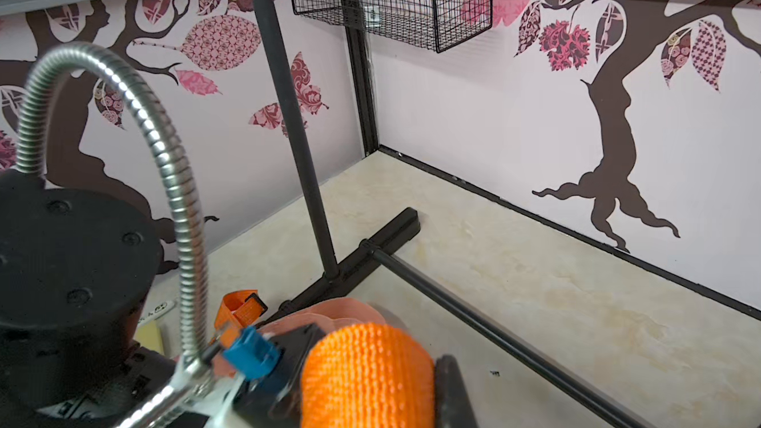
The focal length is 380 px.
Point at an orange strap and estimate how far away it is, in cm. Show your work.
Location: (366, 383)
Opposite edges: (301, 422), (433, 422)
Size in the image = 433 - 301 = 132 px
Real size ~ 2.7 cm
Depth = focal length * real size / size in the image = 380 * 2.7 / 132 = 7.8 cm
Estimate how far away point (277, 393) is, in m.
0.15
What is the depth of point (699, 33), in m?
0.51
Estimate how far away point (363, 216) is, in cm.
78.3
